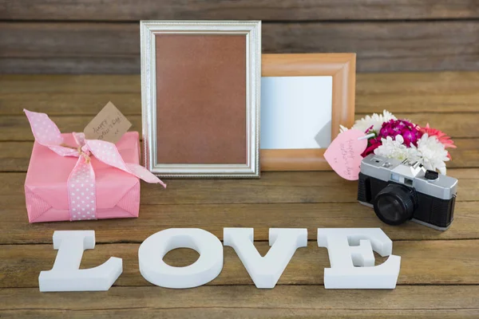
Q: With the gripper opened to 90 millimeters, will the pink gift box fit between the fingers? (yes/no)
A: no
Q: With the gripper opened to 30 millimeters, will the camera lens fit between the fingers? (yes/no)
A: no
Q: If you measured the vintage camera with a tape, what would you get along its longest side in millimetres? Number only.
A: 115
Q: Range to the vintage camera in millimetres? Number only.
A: 1119
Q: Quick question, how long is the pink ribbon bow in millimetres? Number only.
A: 191
